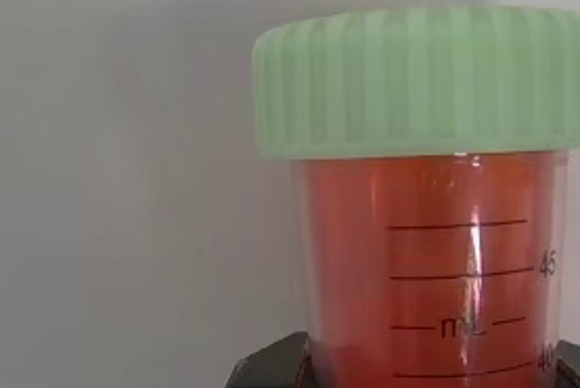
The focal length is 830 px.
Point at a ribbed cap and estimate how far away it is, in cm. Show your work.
Pixel: (432, 80)
Edges: (427, 6), (432, 153)
Span in pixels = √((432 − 427)² + (153 − 6)²) = 147 px
Real span ≈ 1.3 cm
Depth = focal length × real span ÷ span in pixels = 830 × 1.3 ÷ 147 = 7.3 cm
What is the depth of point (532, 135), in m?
0.07
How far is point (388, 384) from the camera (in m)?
0.08
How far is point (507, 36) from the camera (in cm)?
7.1
